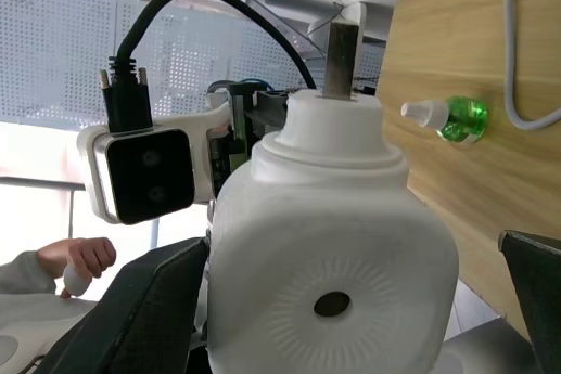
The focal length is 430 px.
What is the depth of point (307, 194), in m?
0.082
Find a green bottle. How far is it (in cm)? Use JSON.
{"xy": [458, 117], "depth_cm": 38.6}
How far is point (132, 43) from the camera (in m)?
0.192
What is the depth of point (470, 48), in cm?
41.9
